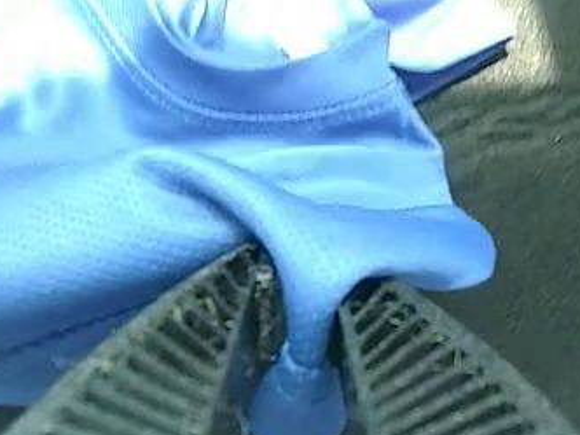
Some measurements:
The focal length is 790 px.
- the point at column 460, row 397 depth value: 10 centimetres
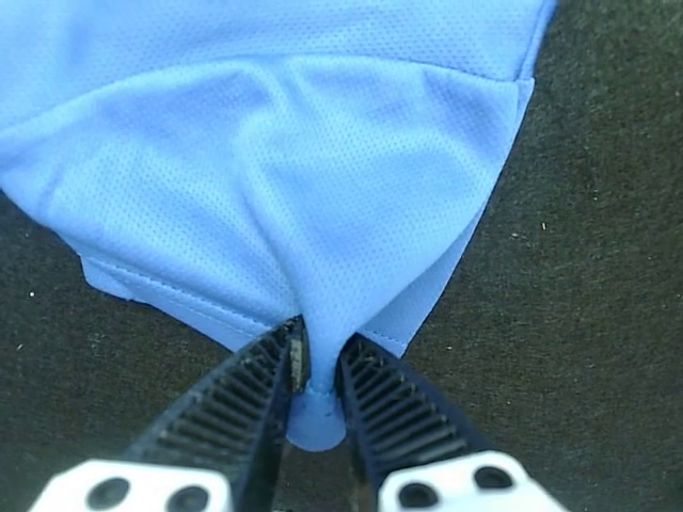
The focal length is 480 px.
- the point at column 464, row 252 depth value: 16 centimetres
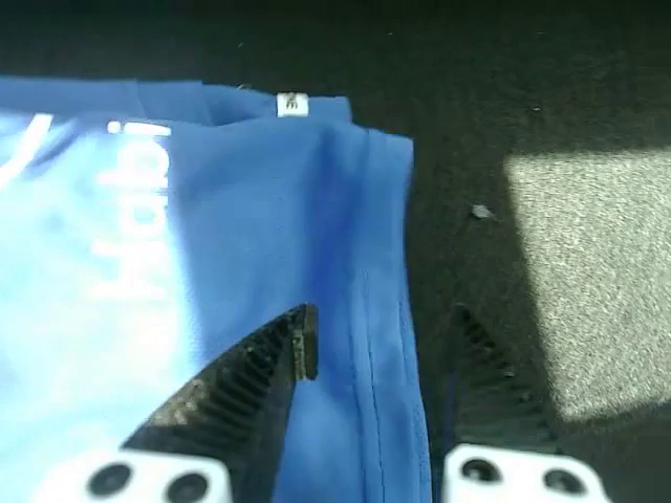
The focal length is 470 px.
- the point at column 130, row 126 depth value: 14 centimetres
